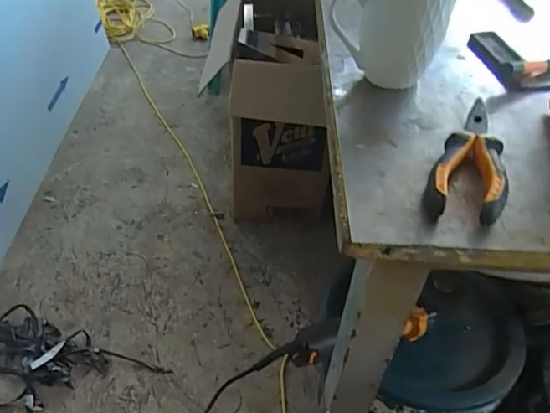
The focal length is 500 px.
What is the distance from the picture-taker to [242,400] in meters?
1.059

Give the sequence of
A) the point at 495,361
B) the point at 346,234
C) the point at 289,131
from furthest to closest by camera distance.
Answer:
the point at 289,131 → the point at 495,361 → the point at 346,234

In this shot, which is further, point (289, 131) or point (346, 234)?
point (289, 131)

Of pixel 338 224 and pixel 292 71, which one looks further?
pixel 292 71

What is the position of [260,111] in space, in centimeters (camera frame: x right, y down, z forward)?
(-3.5, -20.8, 112.2)

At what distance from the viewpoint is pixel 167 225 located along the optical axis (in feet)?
4.621

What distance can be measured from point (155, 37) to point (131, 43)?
0.134 metres

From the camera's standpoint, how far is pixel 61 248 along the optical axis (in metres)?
1.315

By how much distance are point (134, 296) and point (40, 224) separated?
1.269 feet

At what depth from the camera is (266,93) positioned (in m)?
1.082

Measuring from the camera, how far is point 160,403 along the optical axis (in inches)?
40.79

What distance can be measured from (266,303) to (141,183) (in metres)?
0.585

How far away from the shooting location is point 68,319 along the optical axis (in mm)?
1164

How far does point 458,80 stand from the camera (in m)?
0.547

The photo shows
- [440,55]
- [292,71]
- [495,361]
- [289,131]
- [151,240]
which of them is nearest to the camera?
[440,55]

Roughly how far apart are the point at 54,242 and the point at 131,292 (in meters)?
0.285

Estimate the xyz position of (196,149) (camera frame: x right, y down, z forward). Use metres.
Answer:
(-0.281, -0.200, 1.754)

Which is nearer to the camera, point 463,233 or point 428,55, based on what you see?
point 463,233

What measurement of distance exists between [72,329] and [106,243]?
285mm

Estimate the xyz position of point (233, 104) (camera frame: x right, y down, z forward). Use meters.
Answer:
(-0.092, -0.222, 1.103)

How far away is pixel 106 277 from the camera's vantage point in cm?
126.5

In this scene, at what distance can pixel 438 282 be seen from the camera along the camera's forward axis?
0.784 metres

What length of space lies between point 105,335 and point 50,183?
624 millimetres
